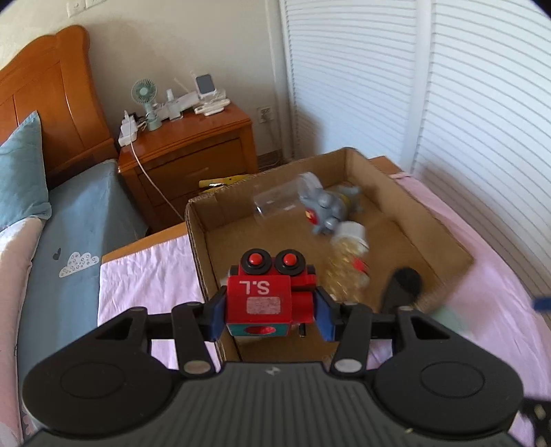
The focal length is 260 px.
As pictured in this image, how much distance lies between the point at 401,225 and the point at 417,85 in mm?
415

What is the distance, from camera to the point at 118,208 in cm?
68.9

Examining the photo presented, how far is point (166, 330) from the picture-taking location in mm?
90

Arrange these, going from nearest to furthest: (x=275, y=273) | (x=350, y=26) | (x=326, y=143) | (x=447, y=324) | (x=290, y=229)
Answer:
(x=275, y=273) → (x=447, y=324) → (x=290, y=229) → (x=350, y=26) → (x=326, y=143)

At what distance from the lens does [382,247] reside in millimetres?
301

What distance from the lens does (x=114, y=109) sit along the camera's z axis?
33.63 inches

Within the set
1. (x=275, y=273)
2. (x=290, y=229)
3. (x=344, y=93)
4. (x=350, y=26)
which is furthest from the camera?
(x=344, y=93)

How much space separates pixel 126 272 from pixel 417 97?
2.318 ft

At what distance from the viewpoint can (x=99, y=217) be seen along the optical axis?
589mm

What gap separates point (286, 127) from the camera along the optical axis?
1.310 meters

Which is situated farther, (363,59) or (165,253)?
(363,59)

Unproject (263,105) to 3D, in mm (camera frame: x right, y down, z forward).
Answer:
(-41, -639, 1202)

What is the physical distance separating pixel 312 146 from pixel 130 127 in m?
0.840

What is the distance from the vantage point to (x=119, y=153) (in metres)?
0.842

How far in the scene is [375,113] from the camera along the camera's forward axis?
707 millimetres

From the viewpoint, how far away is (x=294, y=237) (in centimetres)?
33.6

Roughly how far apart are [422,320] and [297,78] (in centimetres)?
122.0

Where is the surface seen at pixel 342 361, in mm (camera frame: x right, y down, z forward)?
(20, 37, 63)

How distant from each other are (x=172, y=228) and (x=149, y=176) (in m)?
0.493

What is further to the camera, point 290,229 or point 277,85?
point 277,85

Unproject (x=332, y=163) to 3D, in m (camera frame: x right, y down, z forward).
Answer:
(0.090, -0.101, 0.371)

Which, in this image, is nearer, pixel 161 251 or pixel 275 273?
pixel 275 273

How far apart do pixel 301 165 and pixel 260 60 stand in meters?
0.988
